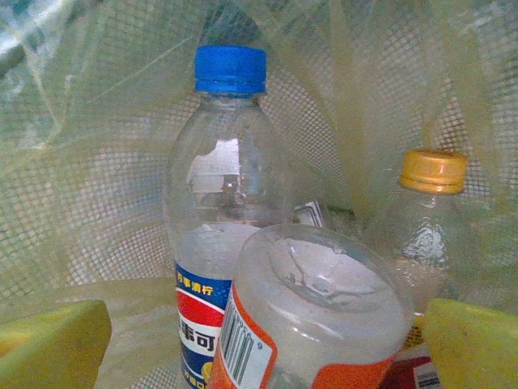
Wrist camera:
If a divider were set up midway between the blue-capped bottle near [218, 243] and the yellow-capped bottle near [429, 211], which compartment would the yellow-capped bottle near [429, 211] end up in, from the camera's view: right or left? right
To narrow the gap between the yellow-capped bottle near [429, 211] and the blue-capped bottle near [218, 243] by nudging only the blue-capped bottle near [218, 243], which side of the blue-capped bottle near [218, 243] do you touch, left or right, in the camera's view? left
